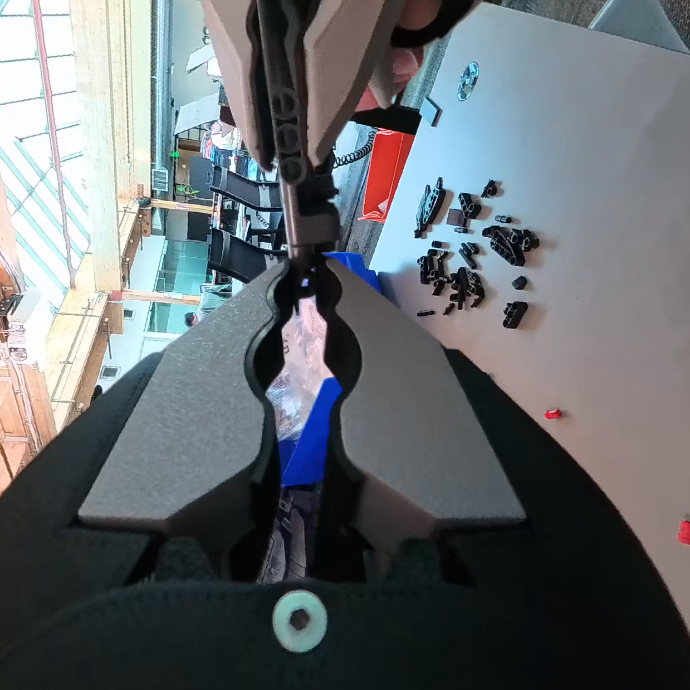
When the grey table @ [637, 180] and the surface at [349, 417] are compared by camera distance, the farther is the grey table @ [637, 180].
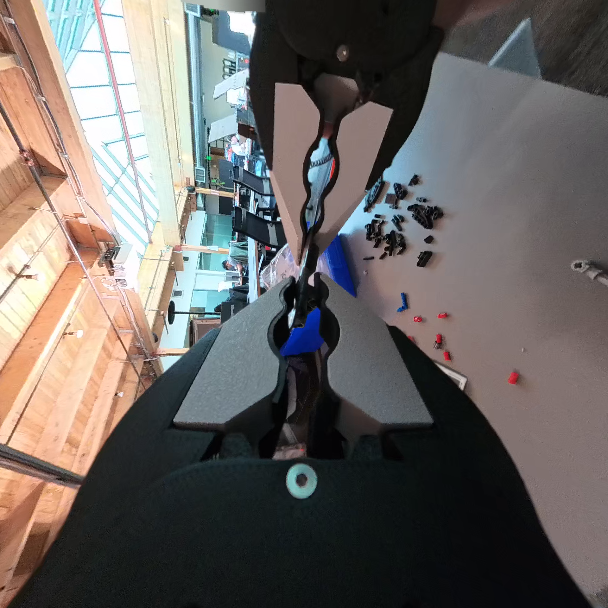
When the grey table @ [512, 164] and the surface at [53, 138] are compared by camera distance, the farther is the surface at [53, 138].
